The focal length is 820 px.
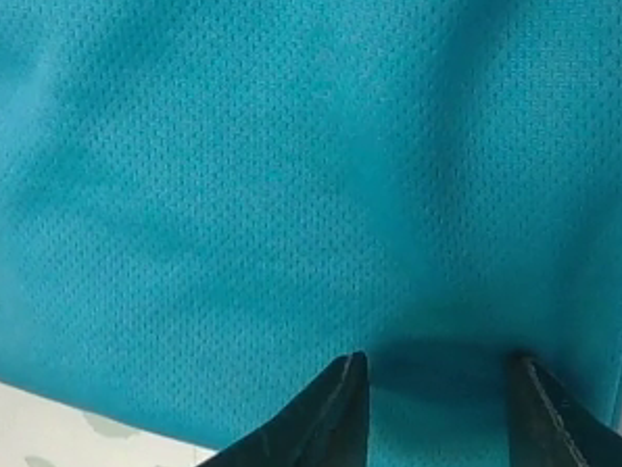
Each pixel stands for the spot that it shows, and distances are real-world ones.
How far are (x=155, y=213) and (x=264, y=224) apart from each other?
0.022 meters

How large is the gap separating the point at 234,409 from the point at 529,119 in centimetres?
8.6

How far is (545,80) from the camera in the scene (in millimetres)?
115

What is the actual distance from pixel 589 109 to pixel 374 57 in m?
0.032

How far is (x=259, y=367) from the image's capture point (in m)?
0.161

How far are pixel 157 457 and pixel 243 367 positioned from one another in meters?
0.059

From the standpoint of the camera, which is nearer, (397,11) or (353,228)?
(397,11)

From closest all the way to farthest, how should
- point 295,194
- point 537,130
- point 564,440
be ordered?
point 564,440
point 537,130
point 295,194

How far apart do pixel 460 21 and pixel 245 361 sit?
80 mm

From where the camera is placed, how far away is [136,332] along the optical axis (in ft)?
0.561

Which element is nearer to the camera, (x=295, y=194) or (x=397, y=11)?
(x=397, y=11)

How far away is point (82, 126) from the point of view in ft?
0.501

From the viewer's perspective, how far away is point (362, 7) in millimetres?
119

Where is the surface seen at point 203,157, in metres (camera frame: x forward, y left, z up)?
(0.145, 0.018, 0.013)

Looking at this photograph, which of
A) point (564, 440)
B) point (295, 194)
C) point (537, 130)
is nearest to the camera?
point (564, 440)

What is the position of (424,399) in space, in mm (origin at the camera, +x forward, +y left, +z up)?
(149, -21, -31)

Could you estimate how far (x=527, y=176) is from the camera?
12.1 centimetres

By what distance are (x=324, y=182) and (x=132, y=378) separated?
0.224 ft

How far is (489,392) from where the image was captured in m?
0.144

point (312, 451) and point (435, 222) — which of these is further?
point (435, 222)

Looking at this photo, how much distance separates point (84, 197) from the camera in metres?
0.161

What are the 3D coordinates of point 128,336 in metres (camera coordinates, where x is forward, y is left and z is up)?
(0.172, 0.036, -0.021)

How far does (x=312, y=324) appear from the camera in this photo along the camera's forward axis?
15.1 cm
